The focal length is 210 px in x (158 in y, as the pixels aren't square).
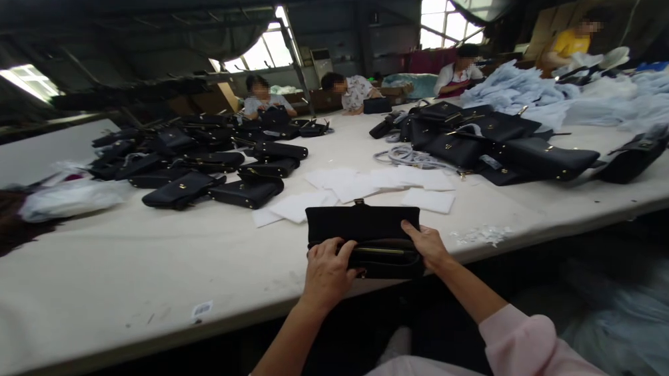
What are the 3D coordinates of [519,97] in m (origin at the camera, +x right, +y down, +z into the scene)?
(1.036, -0.673, 1.027)

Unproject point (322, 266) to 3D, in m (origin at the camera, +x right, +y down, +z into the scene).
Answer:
(-0.019, 0.175, 0.360)

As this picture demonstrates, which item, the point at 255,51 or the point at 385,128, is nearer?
the point at 385,128

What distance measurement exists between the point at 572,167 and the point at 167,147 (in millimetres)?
1797

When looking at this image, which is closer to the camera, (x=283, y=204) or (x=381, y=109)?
(x=283, y=204)

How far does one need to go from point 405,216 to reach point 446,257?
11.7 centimetres

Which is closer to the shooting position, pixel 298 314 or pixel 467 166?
pixel 298 314

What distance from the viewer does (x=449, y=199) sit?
63.0cm

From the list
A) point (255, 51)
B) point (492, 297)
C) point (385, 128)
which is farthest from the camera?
point (255, 51)

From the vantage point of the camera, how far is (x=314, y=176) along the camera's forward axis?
917 millimetres

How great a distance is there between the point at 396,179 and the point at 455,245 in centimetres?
35.7

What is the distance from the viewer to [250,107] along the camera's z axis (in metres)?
2.01

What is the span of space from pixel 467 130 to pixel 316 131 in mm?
911

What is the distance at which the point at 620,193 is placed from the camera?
1.747ft

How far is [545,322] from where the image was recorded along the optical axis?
0.827 feet

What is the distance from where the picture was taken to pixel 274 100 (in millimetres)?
1970

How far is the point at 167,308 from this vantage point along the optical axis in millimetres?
539

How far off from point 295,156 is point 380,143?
1.536ft

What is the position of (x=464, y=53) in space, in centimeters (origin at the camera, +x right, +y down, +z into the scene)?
(115.0, -157.9, 167.4)

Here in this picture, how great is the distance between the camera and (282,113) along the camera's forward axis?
1764 millimetres

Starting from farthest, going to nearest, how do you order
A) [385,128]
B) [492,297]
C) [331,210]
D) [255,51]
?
[255,51] → [385,128] → [331,210] → [492,297]

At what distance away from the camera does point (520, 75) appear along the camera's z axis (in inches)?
41.77

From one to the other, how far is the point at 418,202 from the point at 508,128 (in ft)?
1.88
